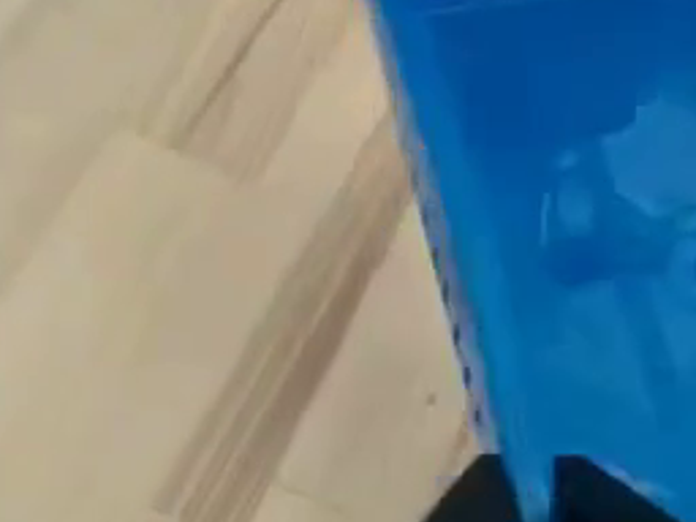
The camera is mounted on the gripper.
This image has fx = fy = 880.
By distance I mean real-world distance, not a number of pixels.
(1) The spot at pixel (172, 202) is how far from the spot at pixel (531, 477)? Roughly is fine.
Solution: ~0.21 m
(2) Tell me the distance from the viewpoint to the spot at pixel (610, 308). Roughly is fine.
Solution: ~0.16 m
(3) What's the camera depth reading for the spot at pixel (172, 202)? Roughly is fine.
Solution: ~0.28 m
(4) which is nearer, the spot at pixel (531, 477) or the spot at pixel (169, 498)
Solution: the spot at pixel (531, 477)
